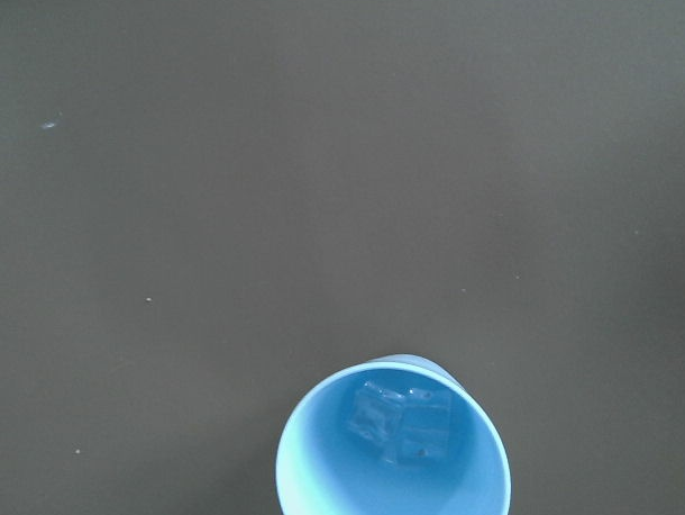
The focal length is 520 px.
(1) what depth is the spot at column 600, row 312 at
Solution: 23.6 cm
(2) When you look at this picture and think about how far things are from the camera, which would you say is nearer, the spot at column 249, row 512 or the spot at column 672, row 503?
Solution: the spot at column 672, row 503
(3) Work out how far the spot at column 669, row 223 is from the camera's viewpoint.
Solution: 23.1 cm
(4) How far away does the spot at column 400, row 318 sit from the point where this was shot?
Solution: 25.3 cm
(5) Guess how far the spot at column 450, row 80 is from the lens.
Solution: 25.1 cm
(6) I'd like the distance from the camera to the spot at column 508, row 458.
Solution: 24.2 cm
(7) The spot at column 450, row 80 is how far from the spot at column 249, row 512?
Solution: 23.8 cm
